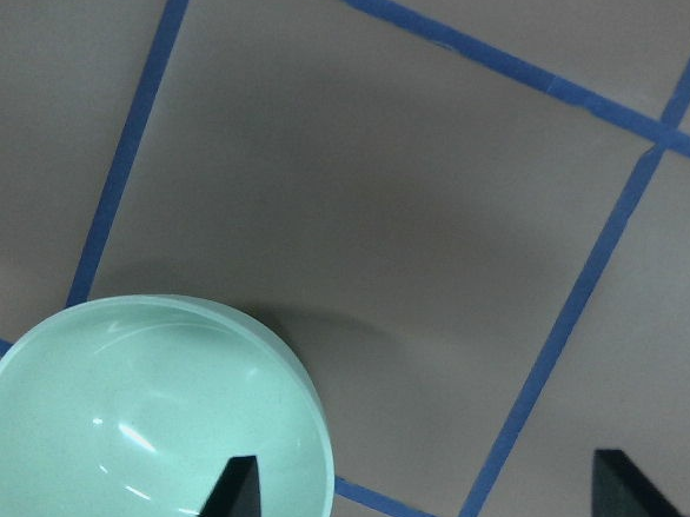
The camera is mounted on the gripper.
1. Do I correct left or right to get aligned with the green bowl at (x=143, y=432)?
Left.
2. How much reach is still needed along the approach axis to get level with the green bowl at (x=143, y=432) (centimeters)? Round it.
11cm.
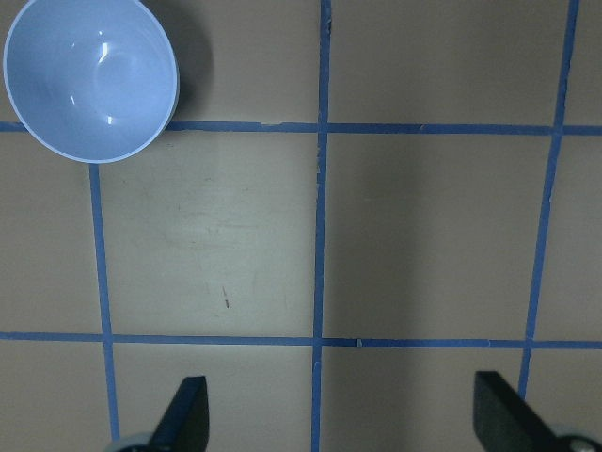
3. Do I correct left or right to get aligned with the blue bowl at (x=91, y=80)?
Left.
4. How much reach is still needed along the approach axis to get level with the blue bowl at (x=91, y=80) (centimeters)? Round it.
28cm.
